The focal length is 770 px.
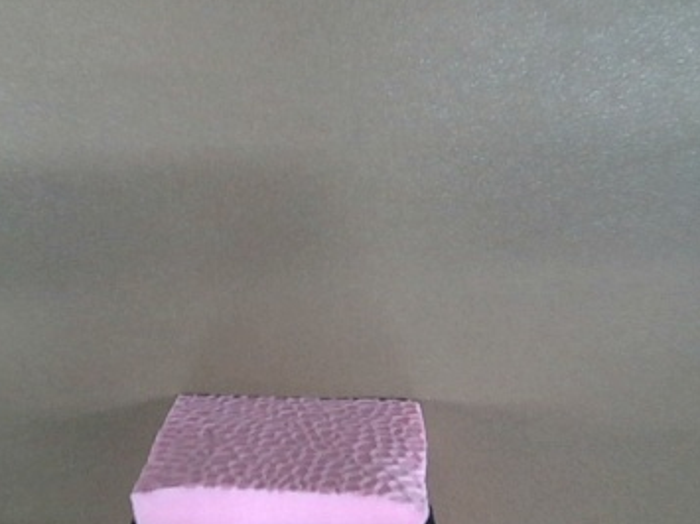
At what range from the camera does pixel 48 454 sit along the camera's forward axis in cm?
19.4

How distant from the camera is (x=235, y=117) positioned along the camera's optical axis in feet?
0.60

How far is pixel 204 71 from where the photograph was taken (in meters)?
0.18

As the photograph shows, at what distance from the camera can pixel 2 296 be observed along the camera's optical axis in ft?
0.61

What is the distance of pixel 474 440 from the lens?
0.20 m

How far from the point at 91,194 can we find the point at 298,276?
54 mm

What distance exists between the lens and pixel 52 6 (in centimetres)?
17.7

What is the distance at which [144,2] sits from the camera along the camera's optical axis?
0.18 meters

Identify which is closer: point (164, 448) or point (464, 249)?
point (164, 448)

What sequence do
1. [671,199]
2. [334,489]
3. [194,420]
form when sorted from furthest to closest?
1. [671,199]
2. [194,420]
3. [334,489]

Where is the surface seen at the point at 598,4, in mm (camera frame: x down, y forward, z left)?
(-61, 182, -59)

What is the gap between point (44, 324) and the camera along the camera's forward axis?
189mm

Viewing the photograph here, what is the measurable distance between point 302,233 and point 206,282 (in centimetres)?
2.7

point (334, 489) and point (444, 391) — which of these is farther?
point (444, 391)

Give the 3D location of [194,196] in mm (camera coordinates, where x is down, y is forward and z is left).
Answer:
(-16, 185, 38)

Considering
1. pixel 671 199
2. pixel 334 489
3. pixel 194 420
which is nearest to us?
pixel 334 489

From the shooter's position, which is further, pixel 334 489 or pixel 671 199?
pixel 671 199

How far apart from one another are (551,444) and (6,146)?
6.11 inches

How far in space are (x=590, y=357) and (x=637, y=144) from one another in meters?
0.05

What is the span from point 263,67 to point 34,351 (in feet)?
0.30

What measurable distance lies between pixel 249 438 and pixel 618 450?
0.10 meters

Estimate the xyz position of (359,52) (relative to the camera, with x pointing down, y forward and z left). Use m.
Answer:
(-0.050, 0.181, -0.002)

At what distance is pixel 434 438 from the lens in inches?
7.75
